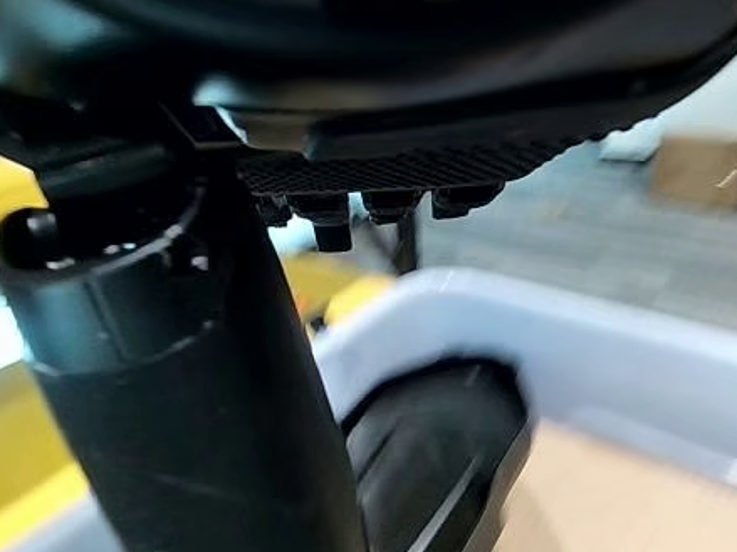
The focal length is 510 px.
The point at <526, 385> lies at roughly 14.2 inches from the camera.
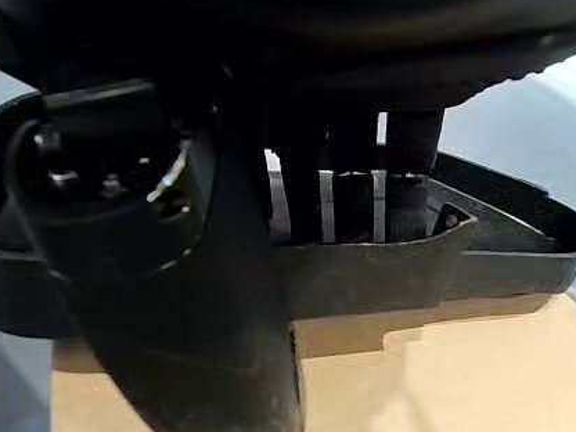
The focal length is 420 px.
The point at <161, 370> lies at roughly 2.6 inches from the camera.
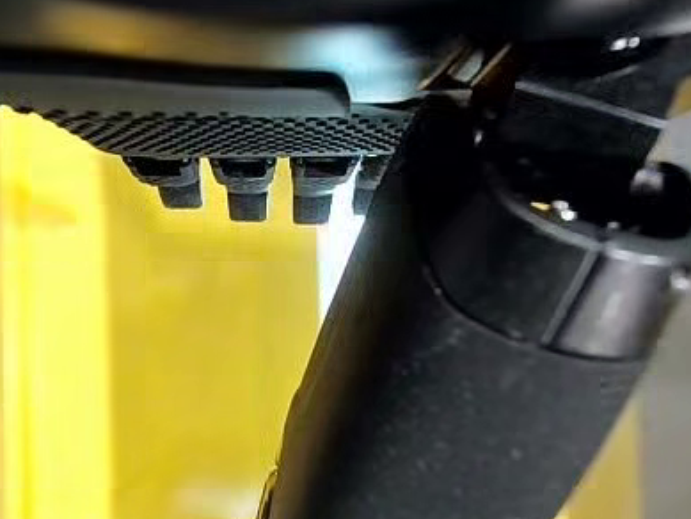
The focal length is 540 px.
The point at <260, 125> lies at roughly 3.2 inches from the camera.
